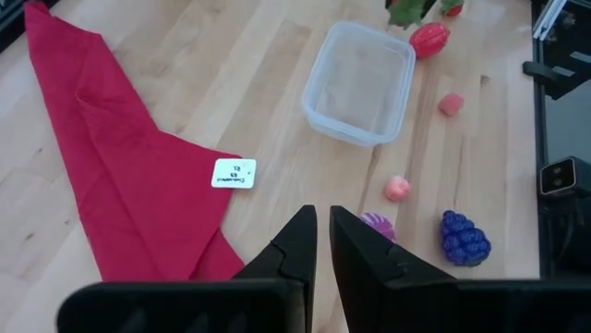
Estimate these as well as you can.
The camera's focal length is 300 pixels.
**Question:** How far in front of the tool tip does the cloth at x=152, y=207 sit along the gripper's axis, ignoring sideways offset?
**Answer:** 18.5 centimetres

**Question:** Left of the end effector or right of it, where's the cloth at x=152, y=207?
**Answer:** Left

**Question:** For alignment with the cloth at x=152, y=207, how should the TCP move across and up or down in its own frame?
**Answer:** 16.5 centimetres left; 9.0 centimetres down

